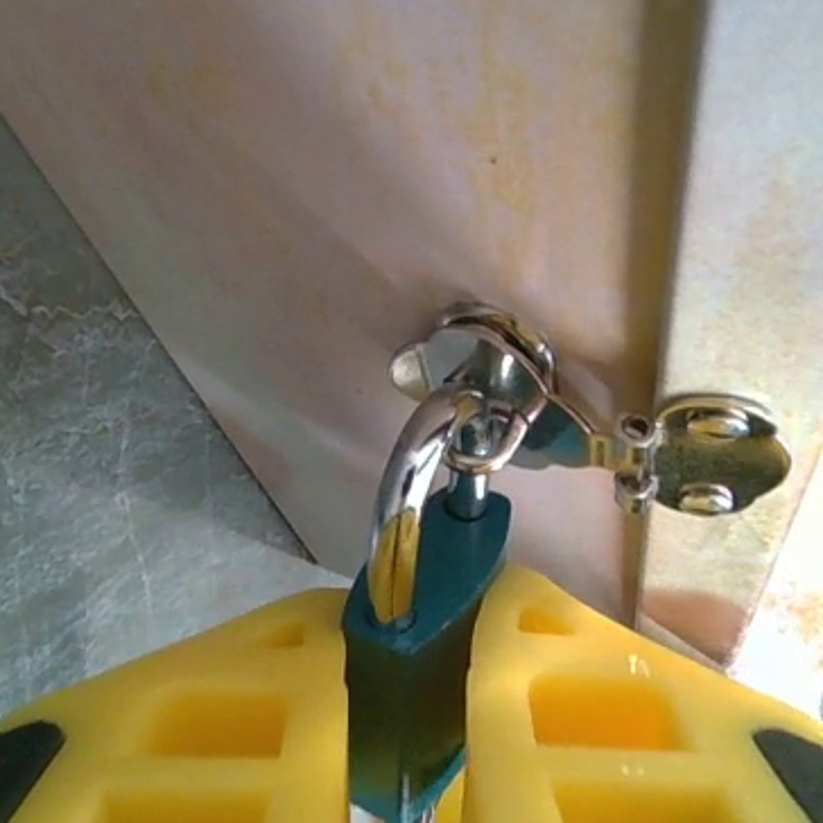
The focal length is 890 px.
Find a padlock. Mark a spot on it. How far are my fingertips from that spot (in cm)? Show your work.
Where the fingertips would meet: at (402, 629), depth ≈ 9.4 cm
Padlock: at (410, 613), depth ≈ 8.1 cm
Forward = object depth - fingertip depth = 8.1 - 9.4 = -1.3 cm
Right of the fingertips ≈ 0.1 cm
Down from the fingertips ≈ -0.6 cm
Total distance = sqrt(forward^2 + right^2 + down^2) = sqrt((-1.3)^2 + 0.1^2 + (-0.6)^2) = 1.4 cm
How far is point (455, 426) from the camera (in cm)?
8.2
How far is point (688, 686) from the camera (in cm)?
7.0
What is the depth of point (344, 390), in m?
0.109
